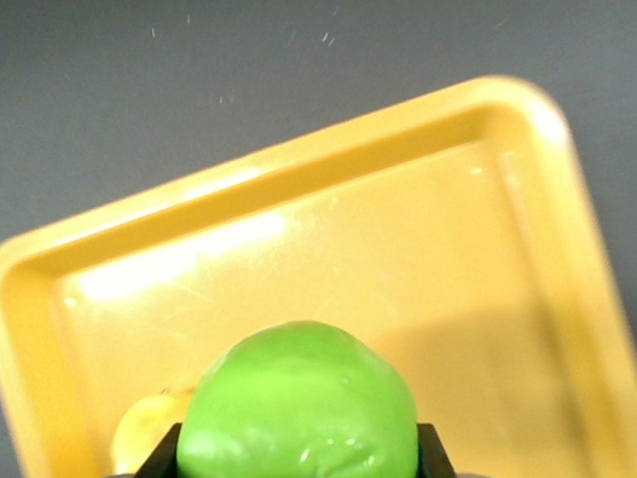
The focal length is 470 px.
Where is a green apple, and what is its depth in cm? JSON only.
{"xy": [297, 445], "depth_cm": 11.5}
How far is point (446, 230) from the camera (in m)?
0.256
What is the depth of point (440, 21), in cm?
25.7
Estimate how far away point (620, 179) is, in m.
0.248
